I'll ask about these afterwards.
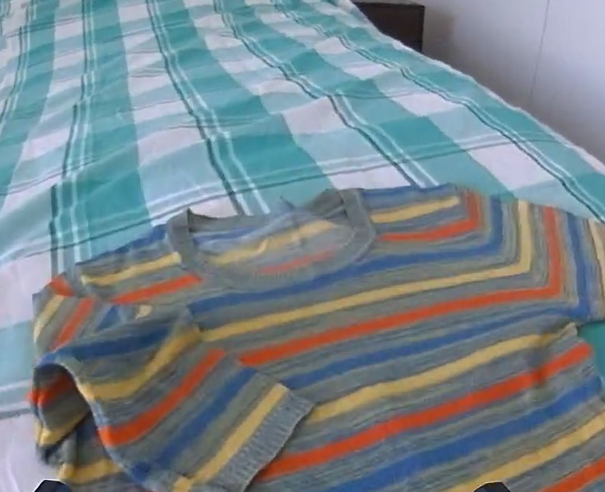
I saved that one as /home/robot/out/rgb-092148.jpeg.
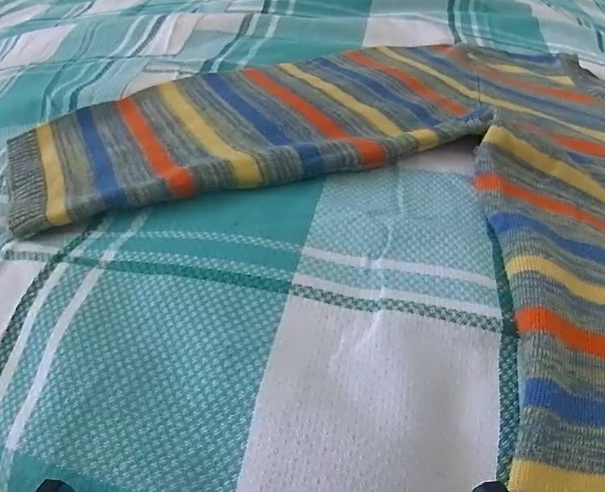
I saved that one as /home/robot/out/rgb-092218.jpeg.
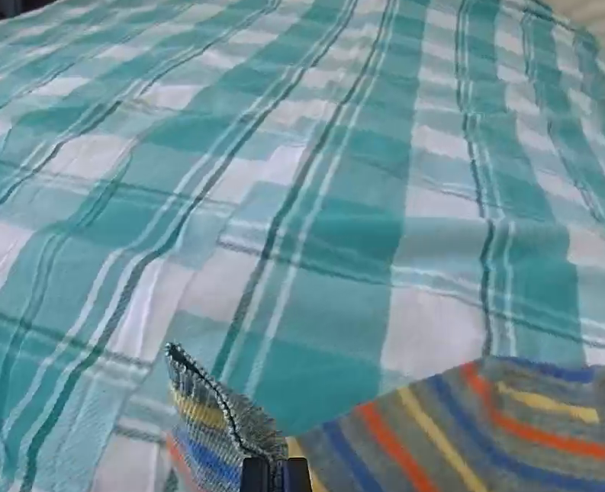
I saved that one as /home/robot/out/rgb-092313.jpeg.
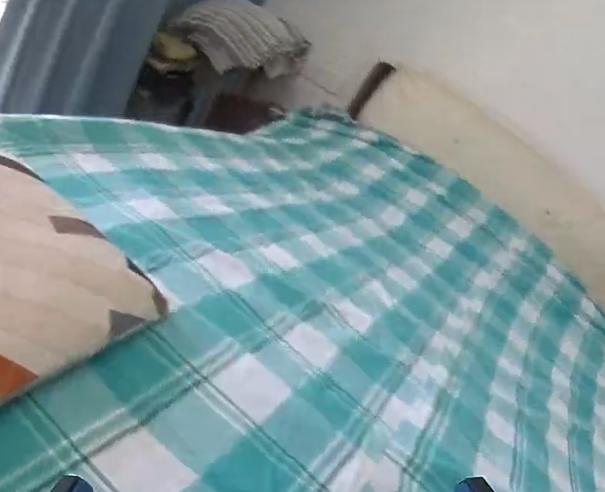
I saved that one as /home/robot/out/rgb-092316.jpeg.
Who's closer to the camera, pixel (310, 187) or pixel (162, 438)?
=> pixel (162, 438)
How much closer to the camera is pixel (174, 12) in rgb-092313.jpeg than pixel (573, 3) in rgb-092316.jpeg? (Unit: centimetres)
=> 61.9 cm
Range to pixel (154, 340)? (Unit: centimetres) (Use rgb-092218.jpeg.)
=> 14.9 cm
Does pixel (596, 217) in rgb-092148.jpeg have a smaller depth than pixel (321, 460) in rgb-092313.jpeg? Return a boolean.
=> false
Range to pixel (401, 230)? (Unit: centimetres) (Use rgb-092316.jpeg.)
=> 145.0 cm
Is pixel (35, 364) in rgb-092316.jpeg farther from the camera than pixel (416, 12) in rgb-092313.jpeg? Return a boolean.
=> false
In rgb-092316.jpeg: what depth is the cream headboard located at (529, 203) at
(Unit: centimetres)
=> 163.7 cm
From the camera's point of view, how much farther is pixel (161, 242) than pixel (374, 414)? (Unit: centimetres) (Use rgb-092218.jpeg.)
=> 5.3 cm
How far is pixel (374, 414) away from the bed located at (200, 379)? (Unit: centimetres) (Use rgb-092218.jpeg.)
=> 5.4 cm
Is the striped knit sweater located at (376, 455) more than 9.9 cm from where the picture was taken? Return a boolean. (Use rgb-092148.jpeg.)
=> true
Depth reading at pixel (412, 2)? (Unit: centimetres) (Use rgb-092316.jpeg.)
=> 193.7 cm
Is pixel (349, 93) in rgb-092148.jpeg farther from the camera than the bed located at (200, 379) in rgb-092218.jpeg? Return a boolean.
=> true
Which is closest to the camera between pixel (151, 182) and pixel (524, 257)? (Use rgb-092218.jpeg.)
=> pixel (524, 257)
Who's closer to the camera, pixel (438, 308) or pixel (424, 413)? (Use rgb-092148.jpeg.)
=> pixel (424, 413)
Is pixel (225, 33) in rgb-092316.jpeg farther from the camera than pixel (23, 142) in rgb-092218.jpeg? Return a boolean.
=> true
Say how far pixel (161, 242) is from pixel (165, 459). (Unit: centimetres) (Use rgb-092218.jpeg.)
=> 9.1 cm
